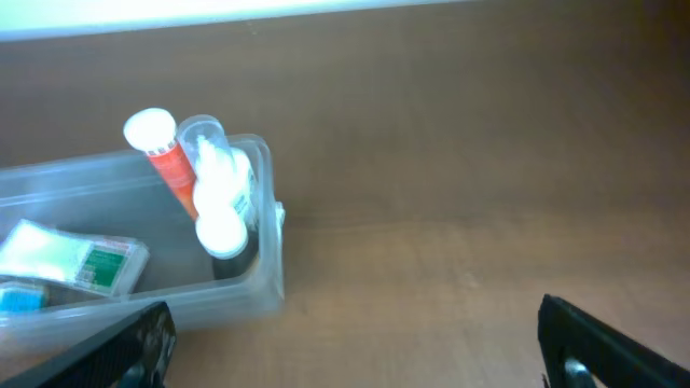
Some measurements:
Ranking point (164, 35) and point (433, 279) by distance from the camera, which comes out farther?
point (164, 35)
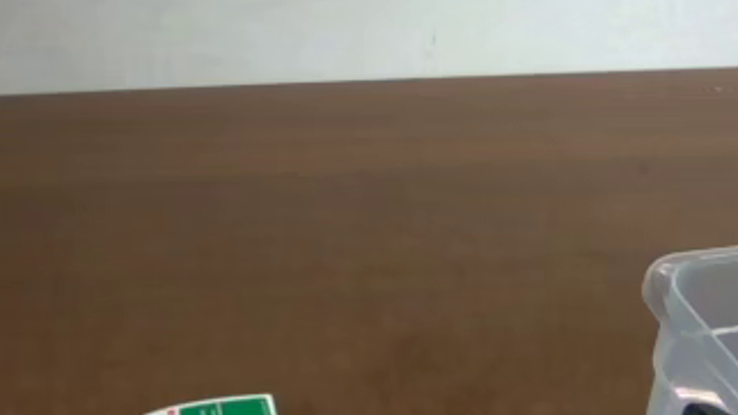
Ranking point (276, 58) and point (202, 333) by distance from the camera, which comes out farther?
point (276, 58)
